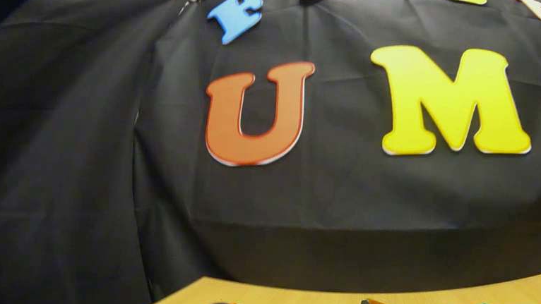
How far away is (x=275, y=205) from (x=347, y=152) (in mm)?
198

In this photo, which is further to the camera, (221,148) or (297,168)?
(221,148)

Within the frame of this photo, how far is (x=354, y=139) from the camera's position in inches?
16.99

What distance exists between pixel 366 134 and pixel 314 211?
0.678ft

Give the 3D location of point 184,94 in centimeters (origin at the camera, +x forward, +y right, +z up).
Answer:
(63.5, -26.7, 20.6)

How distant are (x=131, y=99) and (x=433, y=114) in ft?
2.81

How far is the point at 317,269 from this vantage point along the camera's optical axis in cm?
40.2

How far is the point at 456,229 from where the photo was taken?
0.953ft

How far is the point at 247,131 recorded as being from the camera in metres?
0.55

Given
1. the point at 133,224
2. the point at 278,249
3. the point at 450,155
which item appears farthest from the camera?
the point at 133,224

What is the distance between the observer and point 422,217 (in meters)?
0.33

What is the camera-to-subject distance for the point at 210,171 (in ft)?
1.81

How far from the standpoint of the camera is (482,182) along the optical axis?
0.28 metres

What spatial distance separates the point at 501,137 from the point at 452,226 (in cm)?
24.2

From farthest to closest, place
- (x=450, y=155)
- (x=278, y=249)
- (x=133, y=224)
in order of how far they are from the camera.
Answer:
(x=133, y=224), (x=278, y=249), (x=450, y=155)

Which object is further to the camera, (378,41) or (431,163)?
(378,41)

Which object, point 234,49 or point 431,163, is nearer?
point 431,163

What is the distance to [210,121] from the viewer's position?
0.59 meters

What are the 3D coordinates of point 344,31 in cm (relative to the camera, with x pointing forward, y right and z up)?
(49.7, 17.3, 37.7)

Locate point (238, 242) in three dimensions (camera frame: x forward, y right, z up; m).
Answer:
(0.480, -0.082, -0.236)

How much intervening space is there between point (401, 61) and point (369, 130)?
0.22m

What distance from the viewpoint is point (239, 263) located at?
477 mm

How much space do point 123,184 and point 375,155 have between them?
0.67 metres
